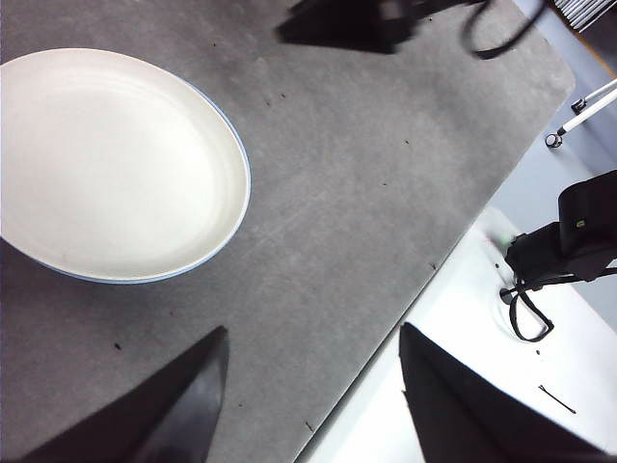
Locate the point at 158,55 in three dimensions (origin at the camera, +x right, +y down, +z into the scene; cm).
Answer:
(-15.0, -16.9, 42.2)

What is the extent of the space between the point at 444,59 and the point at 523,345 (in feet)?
1.376

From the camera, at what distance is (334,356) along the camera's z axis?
38.4cm

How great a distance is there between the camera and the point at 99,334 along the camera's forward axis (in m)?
0.308

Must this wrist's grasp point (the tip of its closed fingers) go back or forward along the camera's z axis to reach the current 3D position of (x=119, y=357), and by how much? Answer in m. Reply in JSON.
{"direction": "forward", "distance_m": 0.185}

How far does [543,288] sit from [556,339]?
2.43 inches

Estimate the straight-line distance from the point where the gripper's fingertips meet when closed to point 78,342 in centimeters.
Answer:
24.4

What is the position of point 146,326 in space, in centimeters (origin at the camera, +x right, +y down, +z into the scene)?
(-12.5, 7.0, 32.5)

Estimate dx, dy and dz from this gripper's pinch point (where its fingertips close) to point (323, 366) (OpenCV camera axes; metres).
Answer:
(0.006, 0.085, 0.252)

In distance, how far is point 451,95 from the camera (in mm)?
625

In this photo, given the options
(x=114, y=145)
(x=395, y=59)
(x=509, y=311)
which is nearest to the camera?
(x=114, y=145)

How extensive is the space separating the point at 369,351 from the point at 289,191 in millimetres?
170

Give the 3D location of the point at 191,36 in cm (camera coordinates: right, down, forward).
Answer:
(-12.6, -19.9, 44.6)

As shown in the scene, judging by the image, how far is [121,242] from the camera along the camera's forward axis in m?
0.322

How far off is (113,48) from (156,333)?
0.265 metres

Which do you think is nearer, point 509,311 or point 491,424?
point 491,424

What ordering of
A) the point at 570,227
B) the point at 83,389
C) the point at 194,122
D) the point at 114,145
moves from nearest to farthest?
1. the point at 83,389
2. the point at 114,145
3. the point at 194,122
4. the point at 570,227

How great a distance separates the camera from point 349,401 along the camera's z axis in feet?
1.225

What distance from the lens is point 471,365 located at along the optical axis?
44.8cm

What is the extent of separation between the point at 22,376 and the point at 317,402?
0.690 ft

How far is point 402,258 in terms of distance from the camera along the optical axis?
1.522 ft

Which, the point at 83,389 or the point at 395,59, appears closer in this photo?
the point at 83,389

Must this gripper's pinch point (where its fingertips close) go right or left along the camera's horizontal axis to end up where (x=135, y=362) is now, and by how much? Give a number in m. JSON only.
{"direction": "left", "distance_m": 0.129}

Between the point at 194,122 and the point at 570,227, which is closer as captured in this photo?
the point at 194,122

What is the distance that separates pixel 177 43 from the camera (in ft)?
1.428

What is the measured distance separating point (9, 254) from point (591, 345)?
61.8cm

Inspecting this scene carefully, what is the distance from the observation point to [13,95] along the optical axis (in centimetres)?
30.7
